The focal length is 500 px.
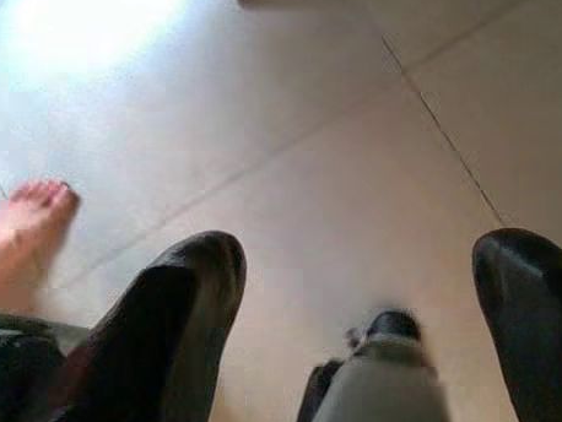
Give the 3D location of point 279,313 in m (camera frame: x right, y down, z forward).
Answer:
(-0.002, 0.132, 0.642)

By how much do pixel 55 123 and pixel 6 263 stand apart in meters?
0.20

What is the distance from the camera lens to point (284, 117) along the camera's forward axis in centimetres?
65.5

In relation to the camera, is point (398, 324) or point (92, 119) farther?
point (92, 119)

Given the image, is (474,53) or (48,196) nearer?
(474,53)

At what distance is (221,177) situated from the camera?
2.191ft

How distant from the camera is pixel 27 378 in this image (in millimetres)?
347

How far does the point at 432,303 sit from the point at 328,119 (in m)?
0.27

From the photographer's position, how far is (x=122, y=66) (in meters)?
0.71

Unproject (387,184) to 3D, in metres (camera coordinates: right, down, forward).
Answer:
(0.136, -0.033, 0.625)

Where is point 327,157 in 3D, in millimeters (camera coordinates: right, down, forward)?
(60, -69, 641)

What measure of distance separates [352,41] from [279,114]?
0.449 feet

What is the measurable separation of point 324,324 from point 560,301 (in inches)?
22.73

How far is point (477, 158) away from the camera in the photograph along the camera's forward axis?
60.6cm

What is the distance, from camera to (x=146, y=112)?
0.70 meters

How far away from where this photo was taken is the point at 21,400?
0.34 metres

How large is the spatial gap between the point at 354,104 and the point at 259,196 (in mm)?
172

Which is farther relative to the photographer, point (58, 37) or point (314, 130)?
point (58, 37)

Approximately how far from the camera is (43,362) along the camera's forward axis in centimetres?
36.3

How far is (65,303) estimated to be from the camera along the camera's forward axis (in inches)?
28.02

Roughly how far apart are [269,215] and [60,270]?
30.7 cm
